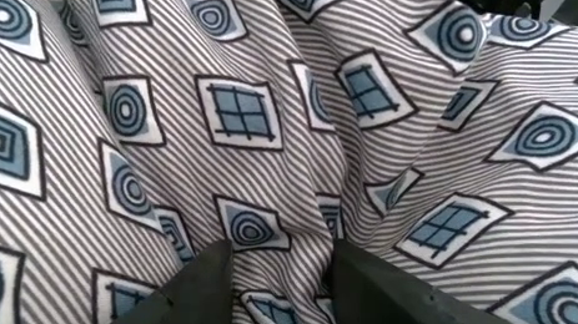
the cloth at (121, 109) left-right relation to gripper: Left
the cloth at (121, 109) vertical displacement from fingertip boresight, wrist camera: 3.8 centimeters up
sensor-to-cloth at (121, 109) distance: 10.0 centimeters
